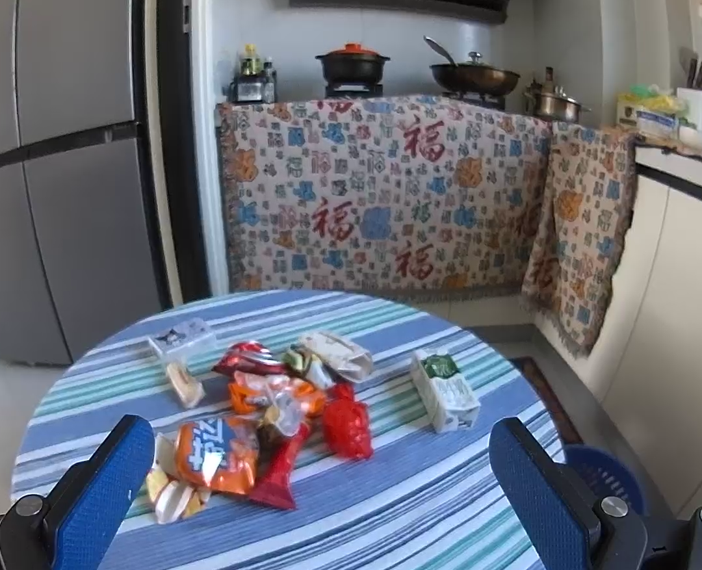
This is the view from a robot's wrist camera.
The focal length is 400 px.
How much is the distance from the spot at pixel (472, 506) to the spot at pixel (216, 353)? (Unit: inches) About 14.7 inches.
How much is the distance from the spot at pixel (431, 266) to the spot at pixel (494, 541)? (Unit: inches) About 35.7 inches.
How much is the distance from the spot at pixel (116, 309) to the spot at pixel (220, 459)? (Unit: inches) About 35.4 inches.
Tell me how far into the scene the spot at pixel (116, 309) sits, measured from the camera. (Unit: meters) About 1.000 meters from the camera.
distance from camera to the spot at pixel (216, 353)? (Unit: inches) That's 20.1 inches.
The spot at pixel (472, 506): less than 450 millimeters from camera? Yes
